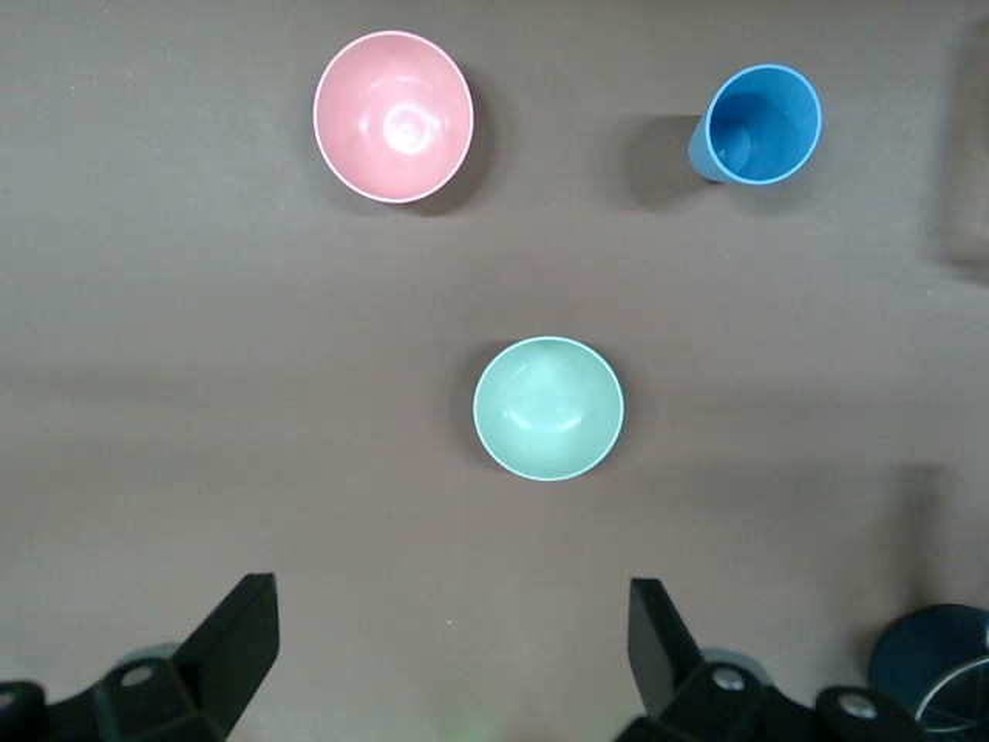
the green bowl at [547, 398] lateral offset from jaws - 6.3 centimetres to the right
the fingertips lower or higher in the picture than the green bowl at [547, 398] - lower
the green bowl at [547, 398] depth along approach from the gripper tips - 42.3 centimetres
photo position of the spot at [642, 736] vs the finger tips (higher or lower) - lower
